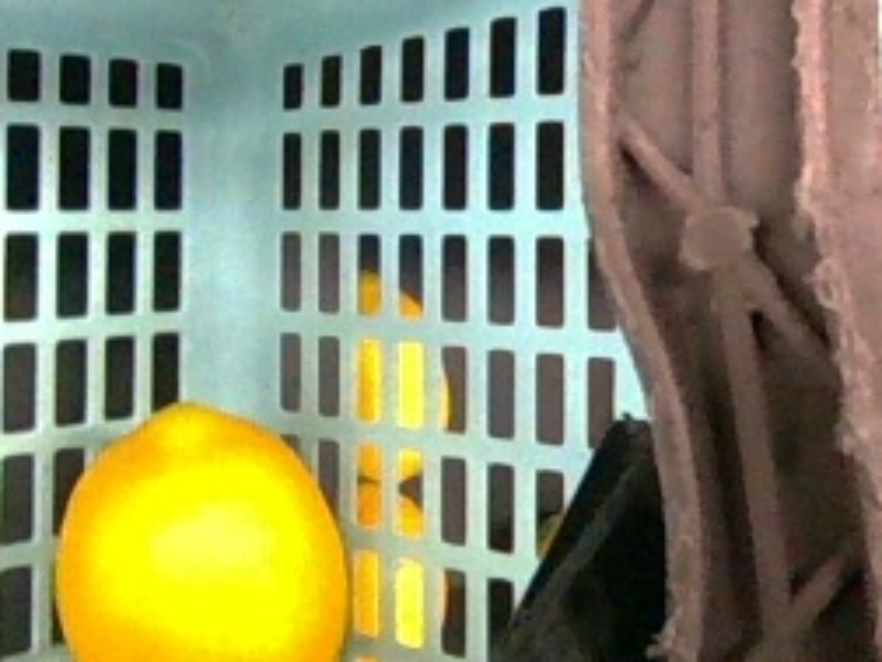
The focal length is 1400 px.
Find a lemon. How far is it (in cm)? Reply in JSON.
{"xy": [204, 576], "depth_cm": 30.4}
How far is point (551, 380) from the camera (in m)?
0.297
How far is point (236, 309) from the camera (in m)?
0.361
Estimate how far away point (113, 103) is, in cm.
36.7
